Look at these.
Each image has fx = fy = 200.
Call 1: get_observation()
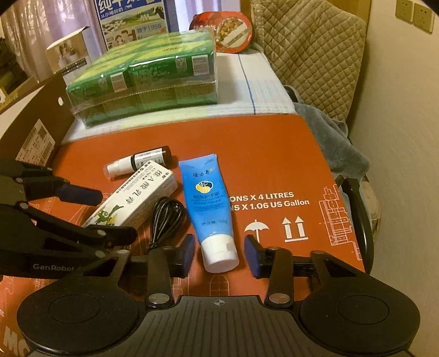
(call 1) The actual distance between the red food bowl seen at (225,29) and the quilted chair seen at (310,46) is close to 28.7 centimetres.
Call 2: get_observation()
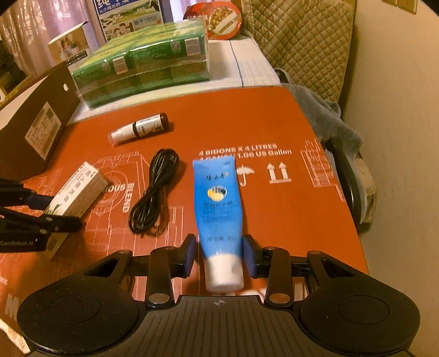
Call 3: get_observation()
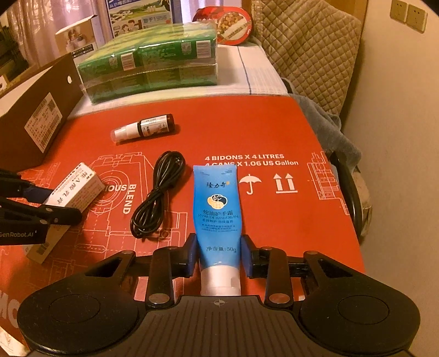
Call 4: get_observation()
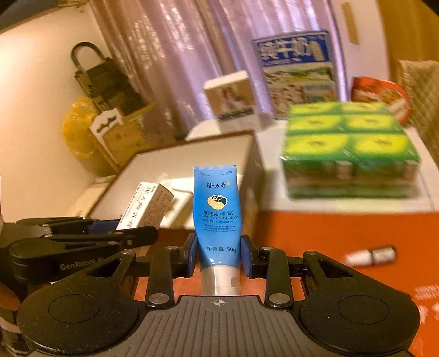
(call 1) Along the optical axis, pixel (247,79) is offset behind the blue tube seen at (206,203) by 18.0 centimetres.
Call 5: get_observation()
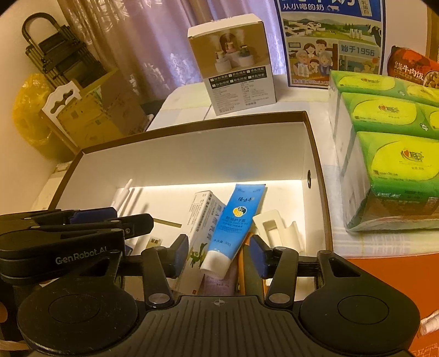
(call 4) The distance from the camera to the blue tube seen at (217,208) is 16.1 centimetres.
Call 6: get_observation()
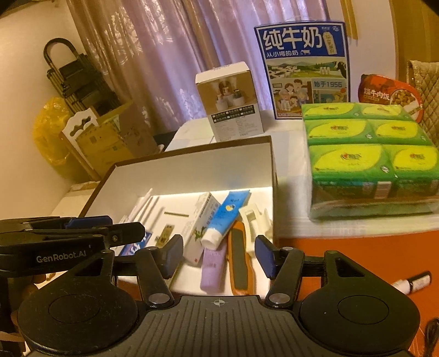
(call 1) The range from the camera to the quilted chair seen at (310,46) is 50.1 centimetres.
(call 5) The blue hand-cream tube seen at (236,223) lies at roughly 24.7 centimetres from the camera.
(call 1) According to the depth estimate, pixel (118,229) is 15.3 centimetres from the camera.
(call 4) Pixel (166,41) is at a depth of 130.7 centimetres.
